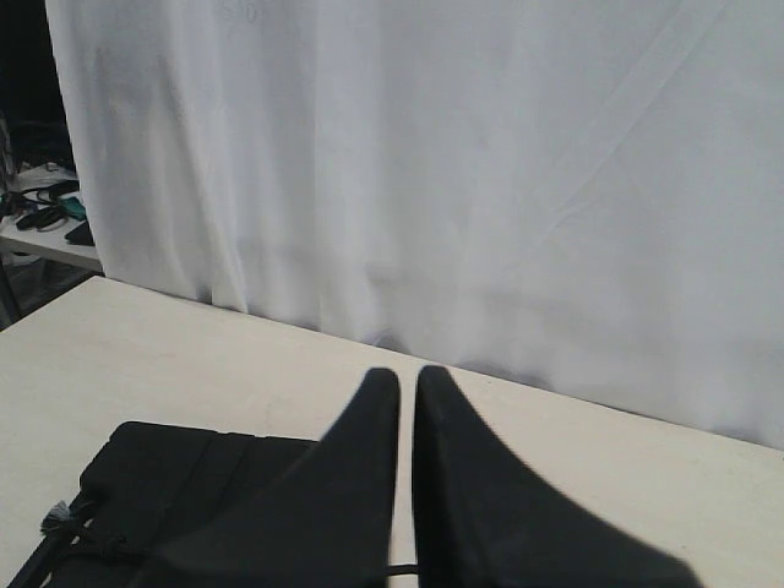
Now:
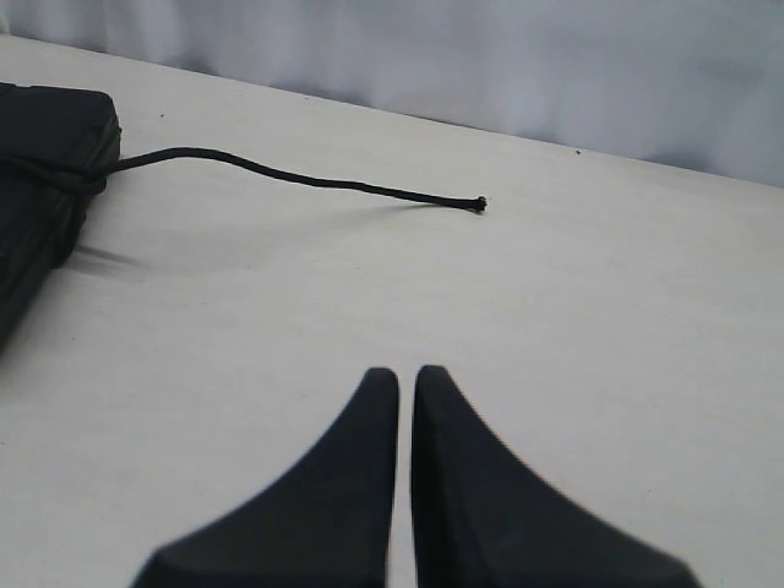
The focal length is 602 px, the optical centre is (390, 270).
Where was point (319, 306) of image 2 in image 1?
out of view
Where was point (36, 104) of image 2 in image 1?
[267, 466]
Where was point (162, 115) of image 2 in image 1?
hidden
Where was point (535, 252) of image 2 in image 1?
out of view
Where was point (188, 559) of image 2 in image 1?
on the gripper
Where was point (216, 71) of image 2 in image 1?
[408, 349]
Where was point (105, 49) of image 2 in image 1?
[319, 328]
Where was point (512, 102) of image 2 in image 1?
[707, 401]
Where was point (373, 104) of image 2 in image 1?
[556, 389]
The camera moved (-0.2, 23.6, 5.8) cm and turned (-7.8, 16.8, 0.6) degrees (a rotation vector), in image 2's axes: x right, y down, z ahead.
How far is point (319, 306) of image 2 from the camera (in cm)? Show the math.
In image 1: out of view, so can't triangulate
Depth: about 41.1 cm
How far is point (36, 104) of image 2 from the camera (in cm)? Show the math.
In image 1: (267, 466)
Lens distortion: small
Corrected for the turn = (267, 466) rotated by (7.8, -16.8, -0.6) degrees = (76, 397)
Disparity in y = 397 - 104 = 293 px
Pixels from centre = 397 - 270 = 127 px
Depth = (focal length * move down - pixels from centre * move ahead) / disparity = (602 * 23.6 - 127 * 5.8) / 293 = (14207.2 - 736.6) / 293 = 13470.6 / 293 = 46.0 cm
